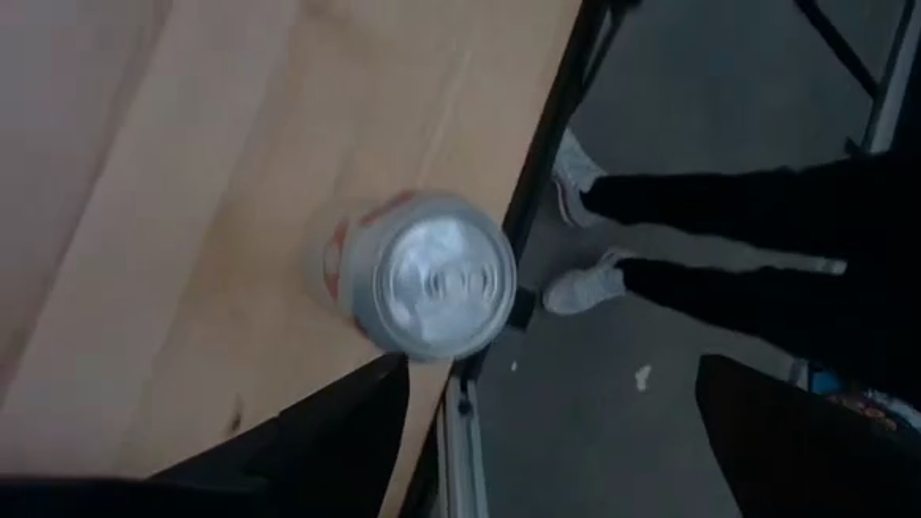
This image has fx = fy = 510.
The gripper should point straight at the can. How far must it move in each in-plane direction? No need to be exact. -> left by 4 cm; up by 0 cm
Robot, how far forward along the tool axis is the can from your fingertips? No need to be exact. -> 7 cm
